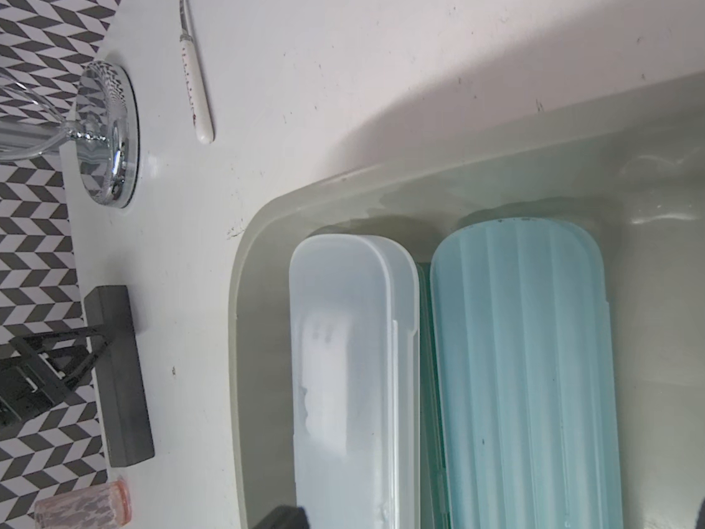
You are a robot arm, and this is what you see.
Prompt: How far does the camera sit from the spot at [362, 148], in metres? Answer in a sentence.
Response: Relative to the camera, the spot at [362, 148] sits at a depth of 0.241 m.

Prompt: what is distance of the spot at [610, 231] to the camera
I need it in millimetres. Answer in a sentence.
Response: From where the picture was taken, the spot at [610, 231] is about 136 mm away.

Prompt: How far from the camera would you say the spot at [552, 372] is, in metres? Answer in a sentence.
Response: The spot at [552, 372] appears at a camera distance of 0.137 m.

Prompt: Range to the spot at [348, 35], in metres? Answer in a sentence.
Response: Looking through the camera, the spot at [348, 35] is about 0.245 m away.

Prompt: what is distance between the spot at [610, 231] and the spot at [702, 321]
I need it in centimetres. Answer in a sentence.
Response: Measured in 3D, the distance from the spot at [610, 231] to the spot at [702, 321] is 4.2 cm.

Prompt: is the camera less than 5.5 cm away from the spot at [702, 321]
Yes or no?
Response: no

